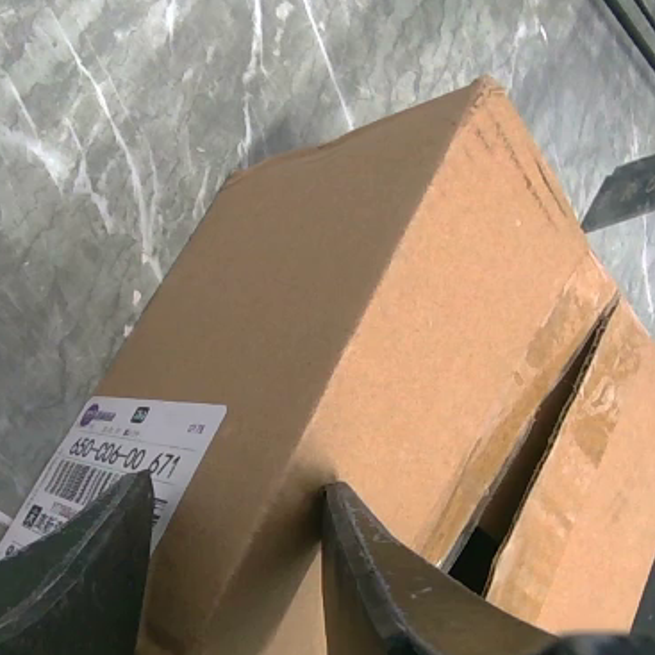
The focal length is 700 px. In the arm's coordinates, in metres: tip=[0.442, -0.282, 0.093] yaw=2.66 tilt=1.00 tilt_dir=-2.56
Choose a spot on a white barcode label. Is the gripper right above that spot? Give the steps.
White barcode label: pixel (122, 434)
Spot straight below the gripper: (232, 494)
Gap right in the image ~ -0.001 m
Gap up in the image ~ 0.008 m
Image right, in the arm's axes = (cos(yaw), sin(yaw)) = (cos(2.66), sin(2.66)) = (-0.886, 0.463)
Image up, in the arm's axes = (-sin(yaw), cos(yaw)) = (-0.463, -0.886)
Move = gap right * image right + gap up * image up = -0.001 * (-0.886, 0.463) + 0.008 * (-0.463, -0.886) = (-0.003, -0.008) m
Target = tip + move = (0.442, -0.282) + (-0.003, -0.008) = (0.439, -0.290) m
Length of the move = sqrt((-0.003)**2 + (-0.008)**2) = 0.009 m
Lined up (within 0.02 m)? 0.009 < 0.02, so yes
